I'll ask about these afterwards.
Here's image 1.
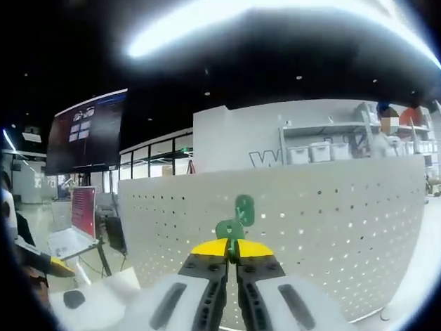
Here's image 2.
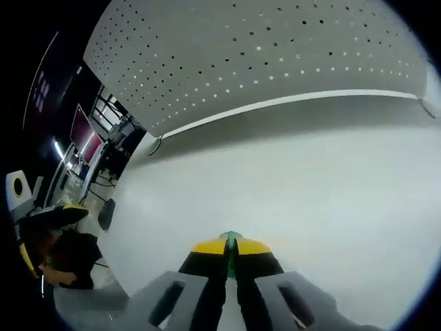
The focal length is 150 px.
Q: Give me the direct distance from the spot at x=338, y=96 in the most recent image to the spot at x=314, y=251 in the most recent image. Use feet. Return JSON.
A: {"answer_ft": 0.8}
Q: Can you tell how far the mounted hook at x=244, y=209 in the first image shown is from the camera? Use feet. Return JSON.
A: {"answer_ft": 0.6}
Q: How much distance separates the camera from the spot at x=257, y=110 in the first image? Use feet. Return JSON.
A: {"answer_ft": 9.1}
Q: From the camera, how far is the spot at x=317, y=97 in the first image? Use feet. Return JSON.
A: {"answer_ft": 7.6}
